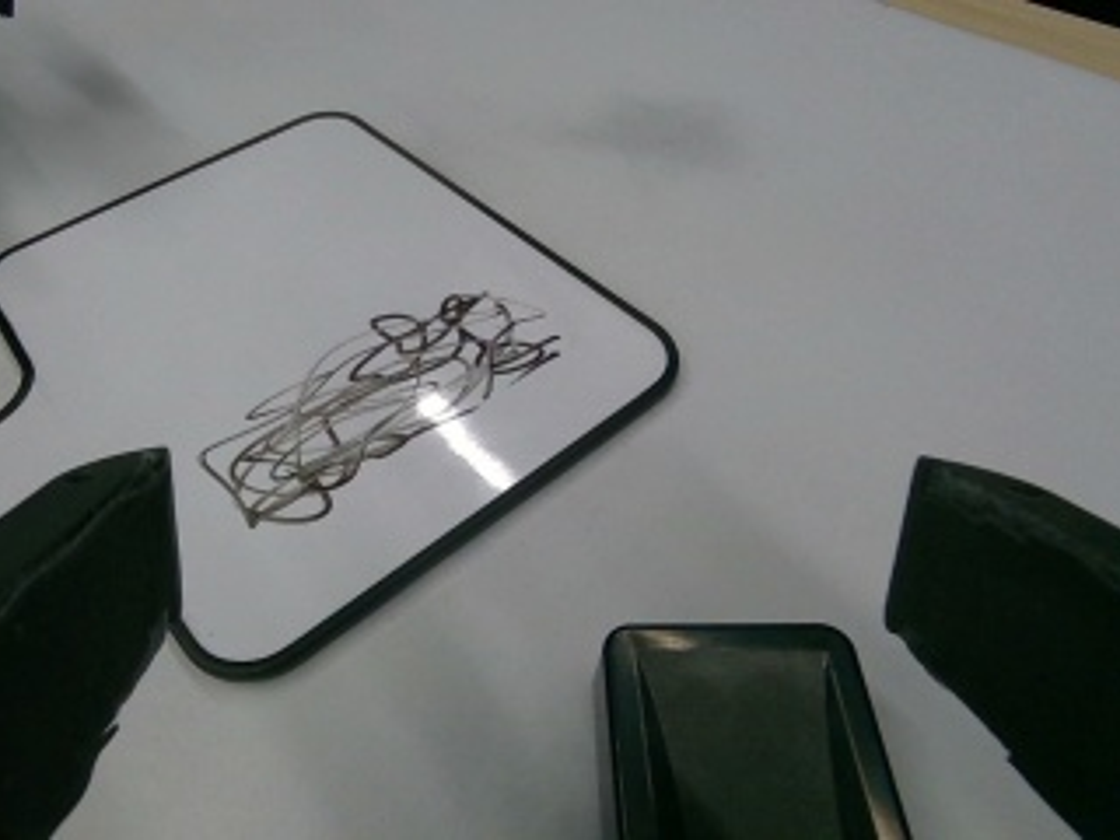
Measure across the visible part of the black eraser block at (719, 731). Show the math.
Real size ≈ 4.8 cm
Opposite edges: (610, 731), (876, 731)
Apparent size = 876 - 610 = 266 px
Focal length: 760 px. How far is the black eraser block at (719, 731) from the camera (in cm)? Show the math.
Distance = focal length * real size / apparent size = 760 * 4.8 / 266 = 13.7 cm
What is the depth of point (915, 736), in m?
0.162
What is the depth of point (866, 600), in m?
0.180
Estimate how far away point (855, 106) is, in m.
0.310
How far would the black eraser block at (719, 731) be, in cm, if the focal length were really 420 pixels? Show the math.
Distance = focal length * real size / apparent size = 420 * 4.8 / 266 = 7.6 cm
